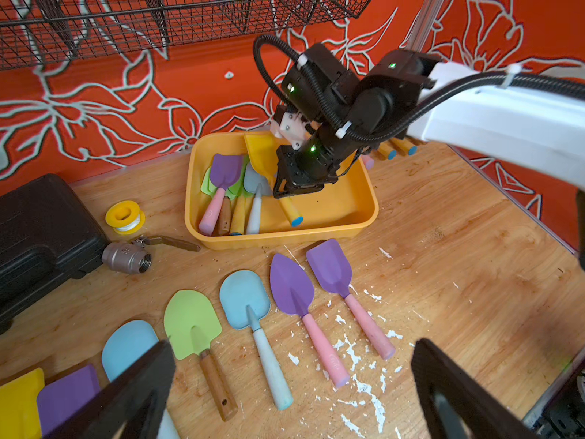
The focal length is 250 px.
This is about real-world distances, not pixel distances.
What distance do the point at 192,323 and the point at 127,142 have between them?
0.398m

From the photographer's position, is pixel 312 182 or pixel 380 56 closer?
pixel 312 182

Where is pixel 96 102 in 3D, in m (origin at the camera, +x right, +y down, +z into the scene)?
(-0.367, -0.205, 0.452)

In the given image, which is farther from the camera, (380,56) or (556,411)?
(380,56)

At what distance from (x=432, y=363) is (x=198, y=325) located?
15.13 inches

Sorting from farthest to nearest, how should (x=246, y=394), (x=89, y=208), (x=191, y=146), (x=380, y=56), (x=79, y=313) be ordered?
1. (x=380, y=56)
2. (x=191, y=146)
3. (x=89, y=208)
4. (x=79, y=313)
5. (x=246, y=394)

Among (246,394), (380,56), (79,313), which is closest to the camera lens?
(246,394)

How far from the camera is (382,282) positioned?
1.535 ft

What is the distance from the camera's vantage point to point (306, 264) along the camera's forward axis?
0.472m

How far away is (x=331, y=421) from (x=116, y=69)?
0.645 metres

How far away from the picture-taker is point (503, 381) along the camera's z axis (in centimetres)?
39.9

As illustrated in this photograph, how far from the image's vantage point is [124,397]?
7.2 centimetres

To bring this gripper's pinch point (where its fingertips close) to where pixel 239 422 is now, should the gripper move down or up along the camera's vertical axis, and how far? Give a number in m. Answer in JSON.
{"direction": "down", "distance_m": 0.213}

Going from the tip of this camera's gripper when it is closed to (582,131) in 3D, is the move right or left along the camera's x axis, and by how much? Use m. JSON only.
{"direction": "right", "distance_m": 0.225}

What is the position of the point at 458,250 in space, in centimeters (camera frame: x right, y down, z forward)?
(34.8, 6.1, 51.8)

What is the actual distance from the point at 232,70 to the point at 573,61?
0.706 metres

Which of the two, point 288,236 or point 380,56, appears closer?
point 288,236

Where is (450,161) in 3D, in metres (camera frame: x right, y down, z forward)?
(0.425, -0.147, 0.659)

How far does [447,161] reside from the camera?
65.9 cm

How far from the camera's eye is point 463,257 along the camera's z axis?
1.676ft

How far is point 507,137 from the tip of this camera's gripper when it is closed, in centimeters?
25.6

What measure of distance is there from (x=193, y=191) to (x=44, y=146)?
0.964 feet

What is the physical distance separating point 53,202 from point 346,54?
73.0 centimetres

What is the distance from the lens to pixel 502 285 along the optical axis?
486 mm

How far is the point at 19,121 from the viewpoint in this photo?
0.415 m

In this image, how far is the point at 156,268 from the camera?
17.35 inches

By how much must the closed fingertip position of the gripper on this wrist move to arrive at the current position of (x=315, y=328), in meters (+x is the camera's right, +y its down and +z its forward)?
(0.038, 0.115, 0.302)
